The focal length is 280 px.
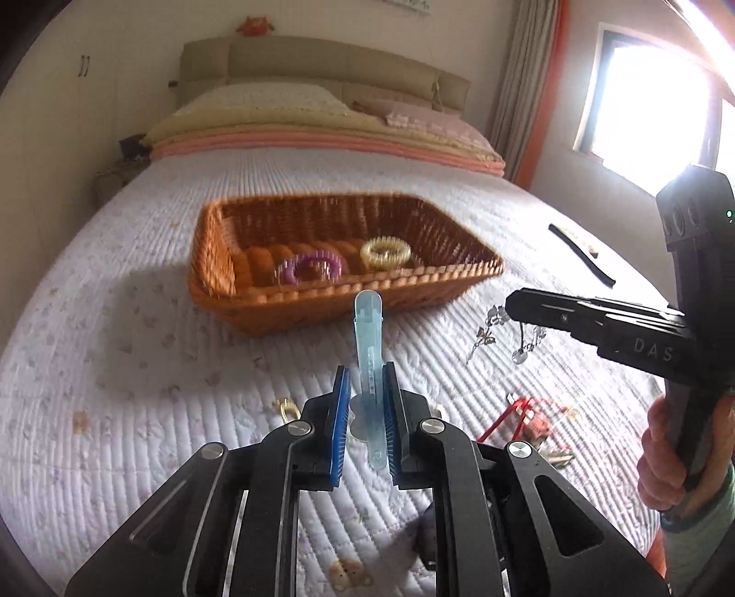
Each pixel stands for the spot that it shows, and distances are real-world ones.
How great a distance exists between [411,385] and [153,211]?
0.491 m

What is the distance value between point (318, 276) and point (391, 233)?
6.32 inches

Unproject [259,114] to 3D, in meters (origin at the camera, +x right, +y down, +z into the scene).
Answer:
(-0.403, -0.712, 0.830)

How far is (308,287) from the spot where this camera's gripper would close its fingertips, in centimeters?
7.7

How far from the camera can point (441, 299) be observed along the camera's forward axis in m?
0.280

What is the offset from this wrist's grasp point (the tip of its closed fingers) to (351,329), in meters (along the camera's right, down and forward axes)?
(-0.014, -0.013, 0.116)

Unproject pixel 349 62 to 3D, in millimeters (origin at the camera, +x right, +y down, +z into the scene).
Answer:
(-106, -1409, 1202)

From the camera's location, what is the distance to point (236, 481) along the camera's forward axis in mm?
60

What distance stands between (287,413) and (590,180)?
2.125 meters

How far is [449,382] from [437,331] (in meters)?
0.060

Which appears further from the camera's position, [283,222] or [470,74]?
[470,74]

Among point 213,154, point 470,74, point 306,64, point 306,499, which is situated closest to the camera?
point 306,499

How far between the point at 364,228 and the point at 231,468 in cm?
33.1

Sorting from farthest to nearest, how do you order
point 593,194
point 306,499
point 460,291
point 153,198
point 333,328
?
1. point 593,194
2. point 153,198
3. point 460,291
4. point 333,328
5. point 306,499

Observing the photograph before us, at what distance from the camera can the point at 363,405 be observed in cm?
11.6

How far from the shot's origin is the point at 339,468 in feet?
0.239

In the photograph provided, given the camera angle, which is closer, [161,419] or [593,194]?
[161,419]

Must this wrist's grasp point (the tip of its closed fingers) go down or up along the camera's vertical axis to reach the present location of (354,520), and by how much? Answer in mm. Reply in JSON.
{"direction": "down", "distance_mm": 88}

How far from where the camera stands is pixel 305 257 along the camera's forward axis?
26.4 centimetres

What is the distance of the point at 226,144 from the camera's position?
0.828m

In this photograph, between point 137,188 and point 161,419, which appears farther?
point 137,188

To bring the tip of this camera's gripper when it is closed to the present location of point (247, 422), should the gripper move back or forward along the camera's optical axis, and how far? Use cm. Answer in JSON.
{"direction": "forward", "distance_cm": 3.2}

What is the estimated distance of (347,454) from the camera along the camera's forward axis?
0.160m

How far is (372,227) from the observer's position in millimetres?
363

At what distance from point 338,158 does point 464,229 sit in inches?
27.15

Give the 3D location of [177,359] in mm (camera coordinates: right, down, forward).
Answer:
(-149, 43, 183)

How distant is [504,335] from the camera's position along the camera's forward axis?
27.9cm
